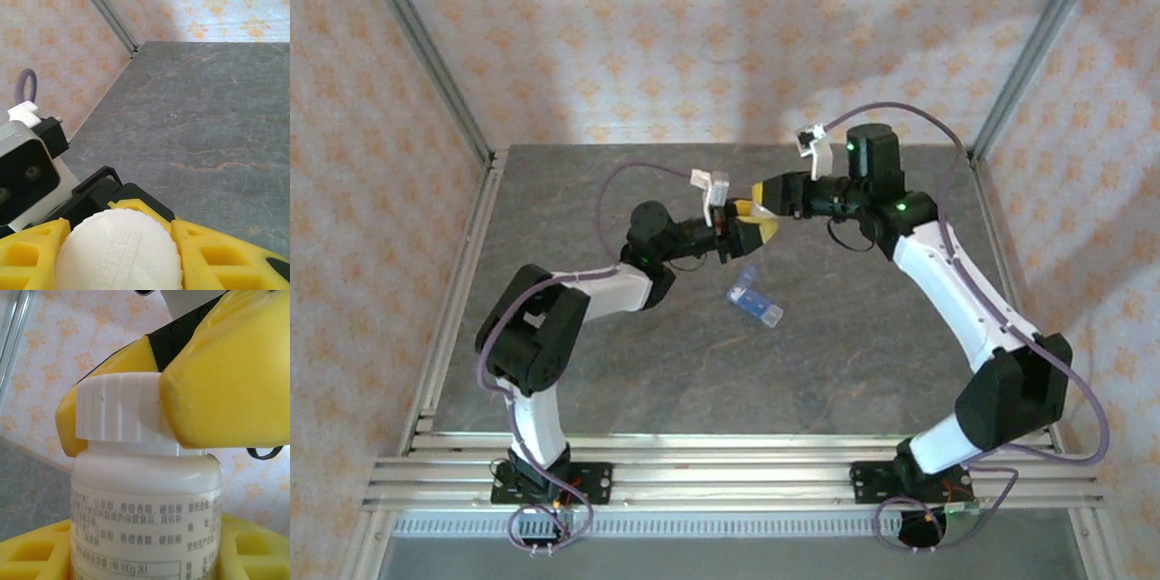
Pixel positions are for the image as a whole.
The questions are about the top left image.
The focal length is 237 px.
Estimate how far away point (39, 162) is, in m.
0.121
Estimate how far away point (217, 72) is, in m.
0.520
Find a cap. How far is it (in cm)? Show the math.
Location: (117, 250)
Edges: (60, 249), (177, 249)
Apparent size = 177 − 60 = 117 px
Actual size ≈ 3.7 cm
Depth = focal length × actual size ÷ apparent size = 237 × 3.7 ÷ 117 = 7.5 cm
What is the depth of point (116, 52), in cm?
81.1
